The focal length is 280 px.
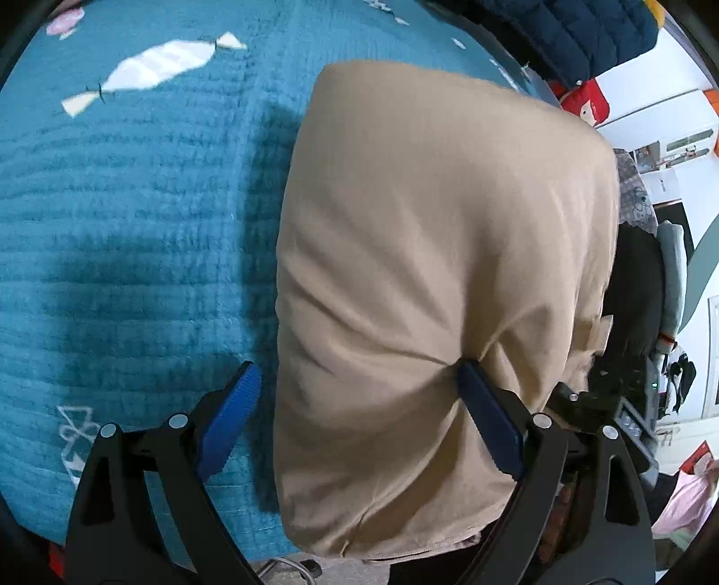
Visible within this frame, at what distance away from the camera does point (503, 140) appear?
8.5 centimetres

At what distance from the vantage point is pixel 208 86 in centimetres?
14.8

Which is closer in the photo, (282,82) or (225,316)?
(225,316)

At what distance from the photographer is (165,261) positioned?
0.13 metres

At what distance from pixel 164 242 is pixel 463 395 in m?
0.17

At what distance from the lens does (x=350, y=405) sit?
0.356ft

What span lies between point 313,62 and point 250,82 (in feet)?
0.26

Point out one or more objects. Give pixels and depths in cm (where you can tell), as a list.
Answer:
- teal quilted bedspread (134, 224): 11.7 cm
- dark blue padded garment (574, 35)
- folded tan garment (431, 279): 10.0 cm

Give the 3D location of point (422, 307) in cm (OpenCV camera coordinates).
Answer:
(2.3, 0.6, 10.3)

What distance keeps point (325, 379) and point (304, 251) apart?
5.2cm

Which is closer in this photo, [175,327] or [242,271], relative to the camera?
[175,327]

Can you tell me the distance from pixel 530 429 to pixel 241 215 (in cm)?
17.9

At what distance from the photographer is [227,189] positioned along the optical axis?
0.15m

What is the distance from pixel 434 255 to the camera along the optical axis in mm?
98

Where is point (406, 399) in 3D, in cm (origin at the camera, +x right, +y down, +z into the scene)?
(2.0, 4.6, 11.0)

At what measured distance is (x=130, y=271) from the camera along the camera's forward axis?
113 mm

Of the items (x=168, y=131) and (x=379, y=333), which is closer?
(x=379, y=333)

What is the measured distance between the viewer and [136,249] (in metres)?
0.12
